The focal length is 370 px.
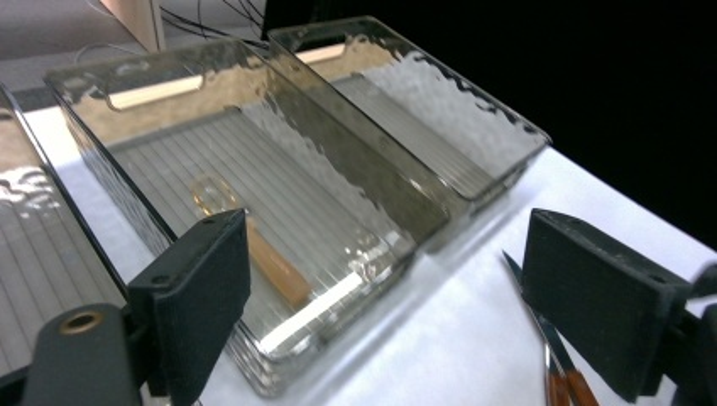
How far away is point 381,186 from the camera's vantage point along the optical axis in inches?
11.24

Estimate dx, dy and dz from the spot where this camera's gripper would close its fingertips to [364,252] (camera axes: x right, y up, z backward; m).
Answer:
(-0.004, -0.035, -0.192)

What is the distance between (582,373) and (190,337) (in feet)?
1.025

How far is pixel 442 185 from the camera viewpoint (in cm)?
27.2

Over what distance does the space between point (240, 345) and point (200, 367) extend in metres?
0.129

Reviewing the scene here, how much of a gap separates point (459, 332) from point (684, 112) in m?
0.550

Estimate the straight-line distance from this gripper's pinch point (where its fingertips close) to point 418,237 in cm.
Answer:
17.2

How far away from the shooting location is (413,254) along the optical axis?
22.9cm

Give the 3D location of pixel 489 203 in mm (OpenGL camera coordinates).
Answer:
(127, -1, -351)

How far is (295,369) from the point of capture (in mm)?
203

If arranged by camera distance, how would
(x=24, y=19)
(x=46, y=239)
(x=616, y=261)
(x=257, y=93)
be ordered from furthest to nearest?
(x=24, y=19) > (x=257, y=93) > (x=46, y=239) > (x=616, y=261)

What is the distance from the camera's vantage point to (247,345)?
0.578 feet

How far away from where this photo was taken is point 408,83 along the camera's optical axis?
44.2cm

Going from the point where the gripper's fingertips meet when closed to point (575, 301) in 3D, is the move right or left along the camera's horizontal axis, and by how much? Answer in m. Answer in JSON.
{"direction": "right", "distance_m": 0.037}

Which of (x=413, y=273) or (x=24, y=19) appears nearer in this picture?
(x=413, y=273)

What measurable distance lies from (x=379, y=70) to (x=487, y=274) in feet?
0.945

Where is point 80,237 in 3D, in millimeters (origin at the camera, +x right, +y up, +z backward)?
(-195, -25, -255)

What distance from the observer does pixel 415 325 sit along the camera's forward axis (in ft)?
0.896

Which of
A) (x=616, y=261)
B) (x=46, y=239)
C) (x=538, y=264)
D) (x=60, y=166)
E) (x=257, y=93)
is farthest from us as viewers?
(x=257, y=93)

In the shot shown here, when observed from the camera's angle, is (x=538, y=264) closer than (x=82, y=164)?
Yes

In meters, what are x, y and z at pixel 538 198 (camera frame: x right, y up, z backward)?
(0.204, 0.004, -0.409)

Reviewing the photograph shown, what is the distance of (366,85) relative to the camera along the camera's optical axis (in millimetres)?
482

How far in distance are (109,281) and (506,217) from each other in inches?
13.70

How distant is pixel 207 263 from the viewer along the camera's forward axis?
7.3 centimetres

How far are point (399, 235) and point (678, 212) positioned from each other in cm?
59.1

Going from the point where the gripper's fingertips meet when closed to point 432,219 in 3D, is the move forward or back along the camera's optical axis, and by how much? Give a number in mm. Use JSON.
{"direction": "forward", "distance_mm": 147}

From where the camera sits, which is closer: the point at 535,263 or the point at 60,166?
the point at 535,263
